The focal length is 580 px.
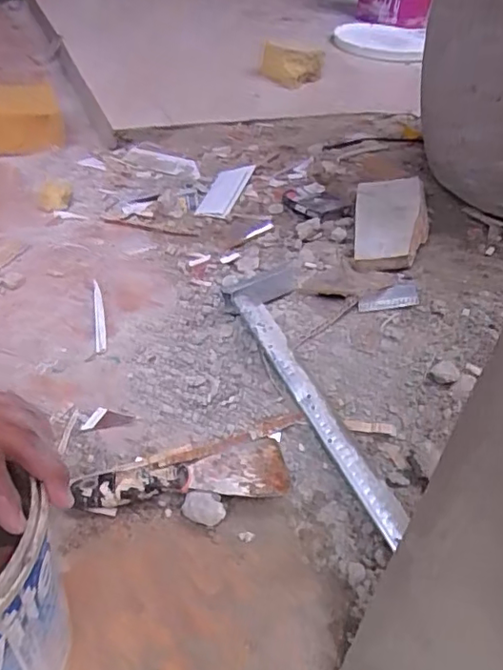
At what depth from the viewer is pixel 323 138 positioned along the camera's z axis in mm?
1095

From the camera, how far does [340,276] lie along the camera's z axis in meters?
0.74

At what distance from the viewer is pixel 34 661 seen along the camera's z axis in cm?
35.2

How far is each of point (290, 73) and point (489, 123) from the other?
59.8cm

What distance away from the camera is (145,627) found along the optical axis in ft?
1.49

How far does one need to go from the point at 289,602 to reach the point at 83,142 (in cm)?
94.9

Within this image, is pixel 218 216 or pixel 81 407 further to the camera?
pixel 218 216

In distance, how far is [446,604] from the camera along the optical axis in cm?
27.4

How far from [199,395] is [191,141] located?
0.61 meters

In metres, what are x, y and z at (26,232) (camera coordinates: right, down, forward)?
(-0.331, -0.151, 0.841)

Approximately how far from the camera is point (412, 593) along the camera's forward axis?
11.68 inches

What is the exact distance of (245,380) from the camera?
0.64 m

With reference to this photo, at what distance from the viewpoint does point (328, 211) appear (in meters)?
0.86

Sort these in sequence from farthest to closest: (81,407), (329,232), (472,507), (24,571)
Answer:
(329,232) → (81,407) → (24,571) → (472,507)

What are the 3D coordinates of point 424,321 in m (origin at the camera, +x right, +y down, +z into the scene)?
(0.197, -0.015, 0.667)

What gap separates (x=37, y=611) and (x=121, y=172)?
2.678ft

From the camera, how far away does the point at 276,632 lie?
18.25 inches

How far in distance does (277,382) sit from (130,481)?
0.19 m

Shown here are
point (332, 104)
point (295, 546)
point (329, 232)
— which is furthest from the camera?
point (332, 104)

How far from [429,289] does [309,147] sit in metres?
0.44

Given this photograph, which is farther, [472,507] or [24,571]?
[24,571]

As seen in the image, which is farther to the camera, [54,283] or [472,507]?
[54,283]

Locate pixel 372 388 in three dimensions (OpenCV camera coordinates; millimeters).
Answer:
(127, 56, 613)
